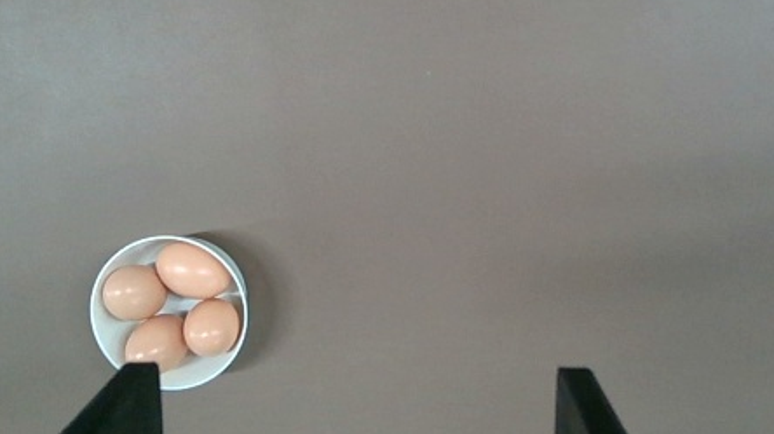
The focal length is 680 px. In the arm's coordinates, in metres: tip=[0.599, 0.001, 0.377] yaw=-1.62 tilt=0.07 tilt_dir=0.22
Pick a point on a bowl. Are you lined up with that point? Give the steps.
Bowl: at (197, 370)
Spot straight below the gripper: (400, 187)
Offset right in the picture ≈ -0.159 m
Offset up in the picture ≈ -0.136 m
Picture right, in the arm's axes = (cos(yaw), sin(yaw)) = (cos(-1.62), sin(-1.62)) = (-0.049, -0.999)
Picture up, in the arm's axes = (-sin(yaw), cos(yaw)) = (0.999, -0.049)
Move = offset right × picture right + offset up × picture up = -0.159 × (-0.049, -0.999) + (-0.136) × (0.999, -0.049) = (-0.128, 0.166) m
Target = tip + move = (0.599, 0.001) + (-0.128, 0.166) = (0.471, 0.167) m
Length of the move = √((-0.128)² + 0.166²) = 0.210 m
Lined up (within 0.02 m)? 0.210 ≥ 0.02, so no
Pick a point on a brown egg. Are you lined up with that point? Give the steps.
Brown egg: at (154, 342)
Spot straight below the gripper: (400, 187)
Offset right in the picture ≈ -0.185 m
Offset up in the picture ≈ -0.107 m
Picture right, in the arm's axes = (cos(yaw), sin(yaw)) = (cos(-1.62), sin(-1.62)) = (-0.049, -0.999)
Picture up, in the arm's axes = (-sin(yaw), cos(yaw)) = (0.999, -0.049)
Move = offset right × picture right + offset up × picture up = -0.185 × (-0.049, -0.999) + (-0.107) × (0.999, -0.049) = (-0.098, 0.190) m
Target = tip + move = (0.599, 0.001) + (-0.098, 0.190) = (0.501, 0.191) m
Length of the move = √((-0.098)² + 0.190²) = 0.214 m
Lined up (within 0.02 m)? 0.214 ≥ 0.02, so no
